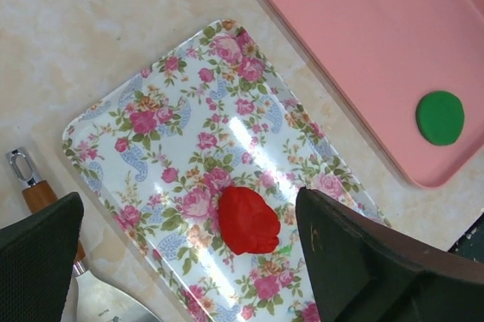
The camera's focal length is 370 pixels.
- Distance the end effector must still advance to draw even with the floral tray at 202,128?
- 6.9in ahead.
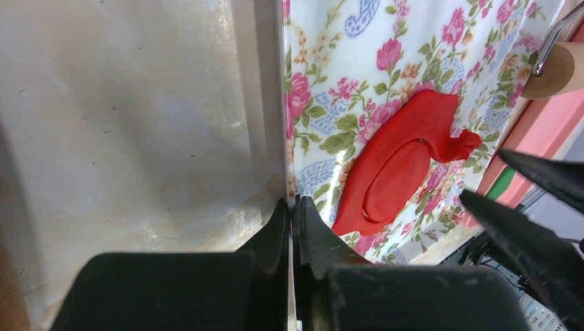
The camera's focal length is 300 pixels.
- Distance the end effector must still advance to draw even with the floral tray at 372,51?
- 1.6in ahead.
